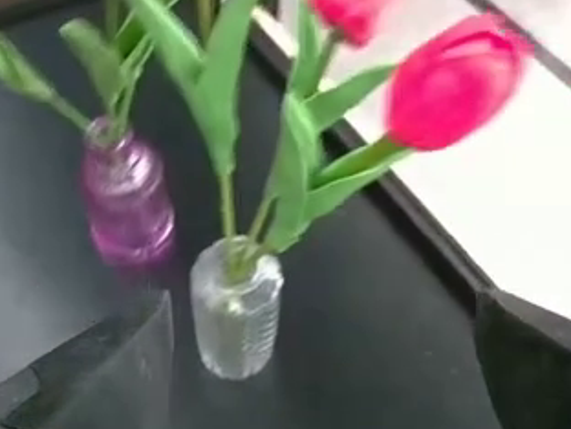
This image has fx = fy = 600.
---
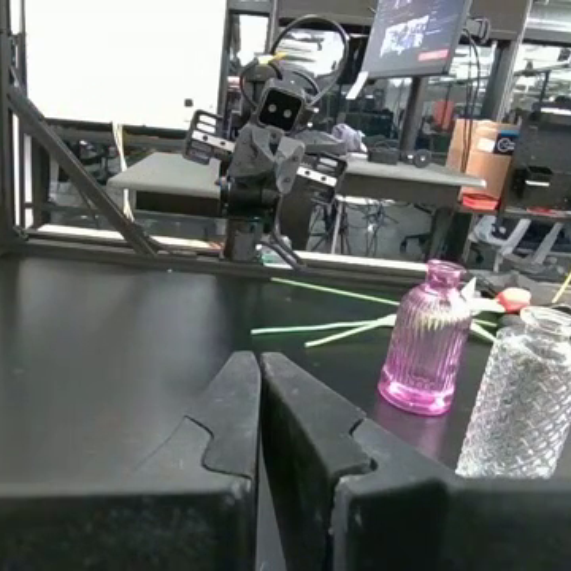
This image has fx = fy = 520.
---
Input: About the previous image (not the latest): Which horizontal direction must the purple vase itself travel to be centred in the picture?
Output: Right
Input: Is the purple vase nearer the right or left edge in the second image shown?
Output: Right
